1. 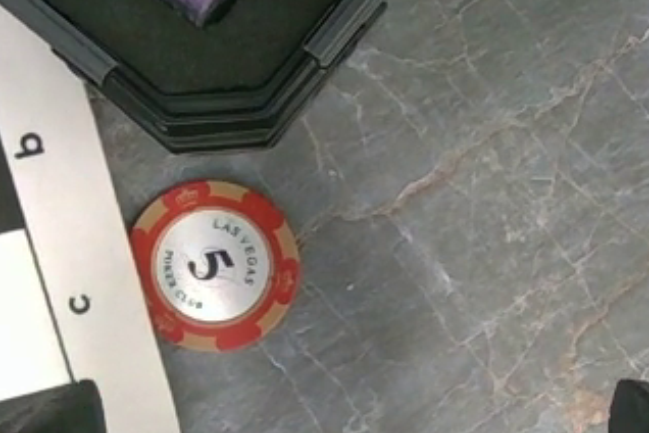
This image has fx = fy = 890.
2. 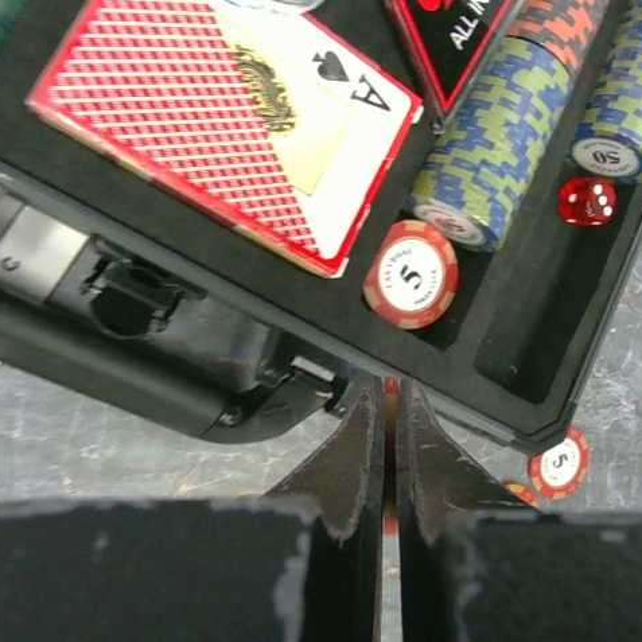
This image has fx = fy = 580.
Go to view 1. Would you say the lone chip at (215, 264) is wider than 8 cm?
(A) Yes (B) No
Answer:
B
